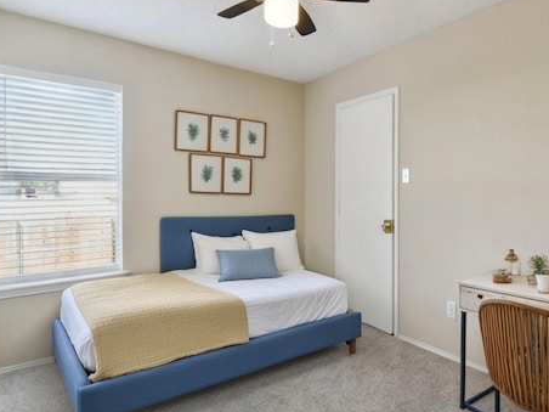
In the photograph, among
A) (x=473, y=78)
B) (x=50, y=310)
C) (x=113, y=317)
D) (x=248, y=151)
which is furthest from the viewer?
(x=248, y=151)

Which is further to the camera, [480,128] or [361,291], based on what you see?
[361,291]

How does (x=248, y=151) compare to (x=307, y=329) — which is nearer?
(x=307, y=329)

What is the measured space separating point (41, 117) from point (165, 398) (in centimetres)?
231

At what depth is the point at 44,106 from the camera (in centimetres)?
323

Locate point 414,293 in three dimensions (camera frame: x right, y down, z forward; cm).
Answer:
(121, 74, 327)

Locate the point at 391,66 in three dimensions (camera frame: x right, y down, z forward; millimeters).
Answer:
(1073, -1277, 3377)

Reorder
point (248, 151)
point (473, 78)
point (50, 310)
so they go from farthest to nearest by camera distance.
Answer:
point (248, 151)
point (50, 310)
point (473, 78)

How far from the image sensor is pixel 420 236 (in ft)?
10.5

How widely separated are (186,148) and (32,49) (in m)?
1.39

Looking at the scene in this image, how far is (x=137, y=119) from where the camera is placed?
11.8ft

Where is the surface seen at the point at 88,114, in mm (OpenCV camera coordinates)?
(-1545, -776, 3417)

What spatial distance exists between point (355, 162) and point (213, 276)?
1723 millimetres

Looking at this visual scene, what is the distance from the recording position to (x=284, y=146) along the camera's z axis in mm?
4454

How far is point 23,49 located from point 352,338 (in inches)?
133

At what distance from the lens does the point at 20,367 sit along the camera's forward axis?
318cm

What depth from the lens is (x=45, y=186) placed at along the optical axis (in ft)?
10.7

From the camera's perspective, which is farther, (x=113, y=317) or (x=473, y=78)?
(x=473, y=78)

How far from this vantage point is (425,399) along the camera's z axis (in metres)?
2.46

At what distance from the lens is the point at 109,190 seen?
3.55 meters

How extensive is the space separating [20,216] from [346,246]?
279 cm

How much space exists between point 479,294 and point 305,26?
1976mm

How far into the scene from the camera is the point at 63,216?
3350 mm
